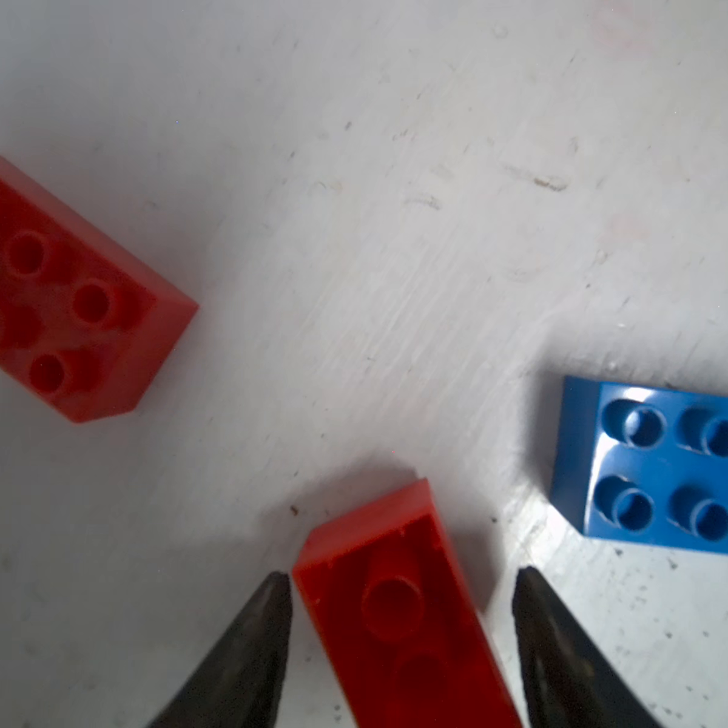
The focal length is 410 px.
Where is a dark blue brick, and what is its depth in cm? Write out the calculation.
Position in the image: (693, 470)
Edge pixels: (676, 548), (697, 393)
Span in the image = √((697 − 676)² + (548 − 393)²) = 156 px
Actual span ≈ 3.1 cm
Depth = focal length × actual span / span in the image = 410 × 3.1 / 156 = 8.1 cm
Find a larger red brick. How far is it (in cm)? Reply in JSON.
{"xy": [7, 272], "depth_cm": 8.6}
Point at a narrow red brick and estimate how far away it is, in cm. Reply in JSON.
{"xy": [384, 605], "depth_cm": 8.9}
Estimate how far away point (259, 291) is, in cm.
10.6
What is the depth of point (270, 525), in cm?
10.7
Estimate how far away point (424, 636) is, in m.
0.088
